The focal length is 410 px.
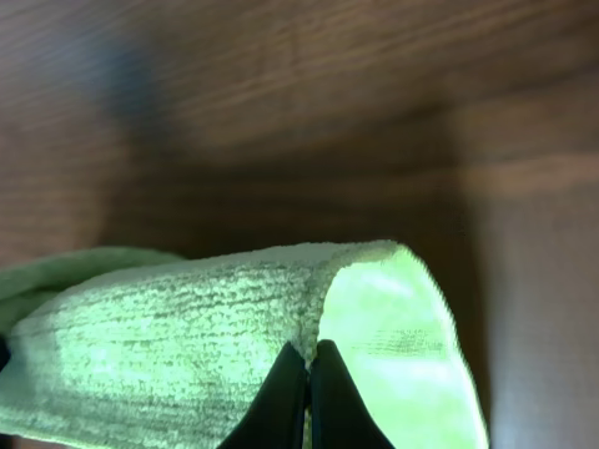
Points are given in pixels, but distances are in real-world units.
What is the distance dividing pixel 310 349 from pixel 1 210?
1.240 feet

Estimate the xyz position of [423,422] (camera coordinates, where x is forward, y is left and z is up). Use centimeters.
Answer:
(19.4, -6.0, -9.6)

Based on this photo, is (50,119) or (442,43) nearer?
(442,43)

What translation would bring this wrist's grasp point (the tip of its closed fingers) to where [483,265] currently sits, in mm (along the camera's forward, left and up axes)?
(94, -85, 15)

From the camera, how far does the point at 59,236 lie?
325 mm

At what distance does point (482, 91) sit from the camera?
18.3 centimetres

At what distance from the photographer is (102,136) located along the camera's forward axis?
293 mm

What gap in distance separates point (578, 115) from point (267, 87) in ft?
0.504

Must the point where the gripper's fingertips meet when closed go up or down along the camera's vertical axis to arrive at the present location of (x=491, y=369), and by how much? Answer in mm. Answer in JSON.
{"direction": "down", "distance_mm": 35}

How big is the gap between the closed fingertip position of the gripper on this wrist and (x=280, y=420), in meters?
0.037

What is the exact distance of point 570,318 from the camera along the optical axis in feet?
0.575

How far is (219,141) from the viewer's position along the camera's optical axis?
0.249 metres

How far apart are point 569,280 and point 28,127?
38.8 cm

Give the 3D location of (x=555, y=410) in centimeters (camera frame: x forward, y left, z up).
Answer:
(18.1, -11.7, -8.5)

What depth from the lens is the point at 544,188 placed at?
0.175m

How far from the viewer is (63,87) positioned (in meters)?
0.308

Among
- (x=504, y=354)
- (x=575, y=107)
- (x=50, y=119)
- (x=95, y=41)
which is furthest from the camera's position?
(x=50, y=119)

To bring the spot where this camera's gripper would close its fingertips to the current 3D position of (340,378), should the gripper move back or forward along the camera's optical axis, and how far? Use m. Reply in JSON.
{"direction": "back", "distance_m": 0.022}

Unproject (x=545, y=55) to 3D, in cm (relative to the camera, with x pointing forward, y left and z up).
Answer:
(17.1, -10.6, 7.3)

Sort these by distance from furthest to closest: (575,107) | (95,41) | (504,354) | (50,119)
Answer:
1. (50,119)
2. (95,41)
3. (504,354)
4. (575,107)

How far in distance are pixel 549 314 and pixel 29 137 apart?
15.05 inches

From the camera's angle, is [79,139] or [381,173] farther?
[79,139]

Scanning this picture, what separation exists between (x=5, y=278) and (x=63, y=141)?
0.433 feet

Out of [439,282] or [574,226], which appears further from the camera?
[439,282]

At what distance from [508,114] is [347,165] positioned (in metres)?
0.079

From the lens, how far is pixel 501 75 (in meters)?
0.179

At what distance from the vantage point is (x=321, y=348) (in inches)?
3.42
